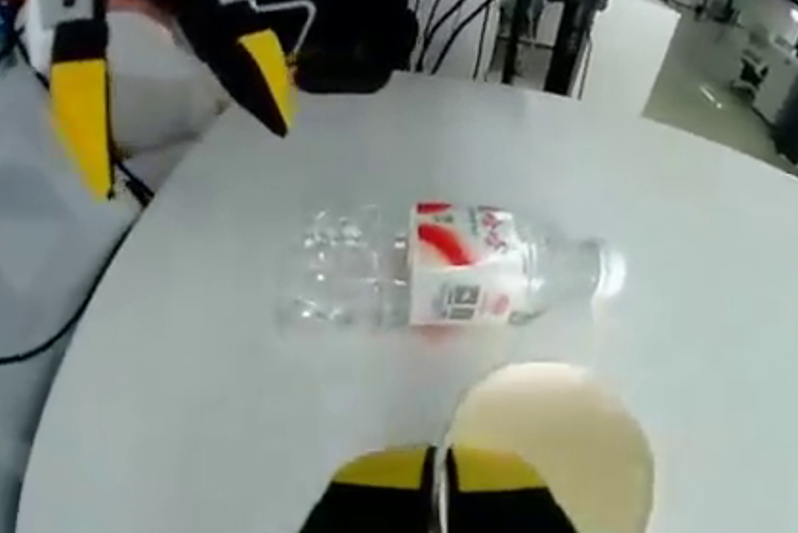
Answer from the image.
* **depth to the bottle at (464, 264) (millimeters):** 171
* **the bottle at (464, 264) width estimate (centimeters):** 5.5
